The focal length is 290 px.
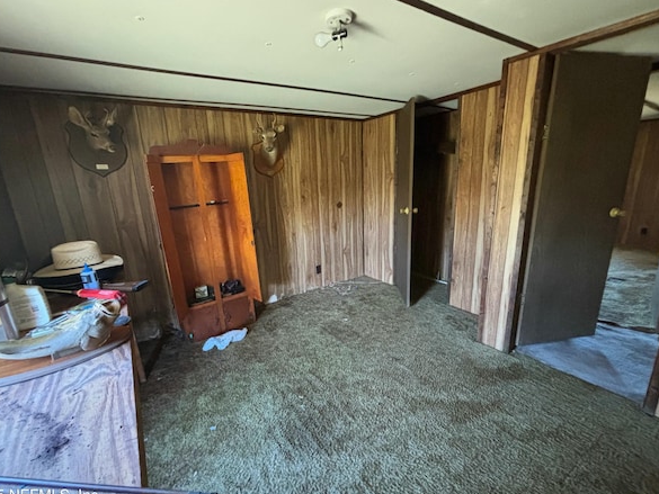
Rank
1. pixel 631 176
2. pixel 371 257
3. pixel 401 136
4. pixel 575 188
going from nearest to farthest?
pixel 575 188 → pixel 401 136 → pixel 371 257 → pixel 631 176

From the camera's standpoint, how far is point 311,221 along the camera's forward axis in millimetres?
3513

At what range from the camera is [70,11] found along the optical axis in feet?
3.70

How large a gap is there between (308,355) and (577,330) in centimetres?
216

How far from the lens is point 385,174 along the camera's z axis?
3.57m

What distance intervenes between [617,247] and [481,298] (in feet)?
15.4

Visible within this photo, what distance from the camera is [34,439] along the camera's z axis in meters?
0.61

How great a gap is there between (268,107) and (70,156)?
1.68 metres

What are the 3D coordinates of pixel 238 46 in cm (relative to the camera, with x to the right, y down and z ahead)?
(-49, -107, 153)

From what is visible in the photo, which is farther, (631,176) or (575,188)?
(631,176)

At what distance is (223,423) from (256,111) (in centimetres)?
270

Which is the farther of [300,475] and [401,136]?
[401,136]

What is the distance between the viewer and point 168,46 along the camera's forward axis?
147 cm

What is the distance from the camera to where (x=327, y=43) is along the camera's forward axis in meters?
1.45

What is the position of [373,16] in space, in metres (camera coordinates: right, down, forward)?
(0.19, -1.04, 1.31)

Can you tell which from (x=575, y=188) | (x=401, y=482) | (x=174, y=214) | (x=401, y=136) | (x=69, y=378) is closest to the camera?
(x=69, y=378)

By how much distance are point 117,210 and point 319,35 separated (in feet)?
6.88

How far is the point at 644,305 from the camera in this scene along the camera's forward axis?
9.52ft

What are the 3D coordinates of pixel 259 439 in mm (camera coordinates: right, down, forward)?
(-387, 1056, 1549)

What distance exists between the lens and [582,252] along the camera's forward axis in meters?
2.19

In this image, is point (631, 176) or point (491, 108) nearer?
point (491, 108)

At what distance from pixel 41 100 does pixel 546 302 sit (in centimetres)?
400

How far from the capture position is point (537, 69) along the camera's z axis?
6.03 feet
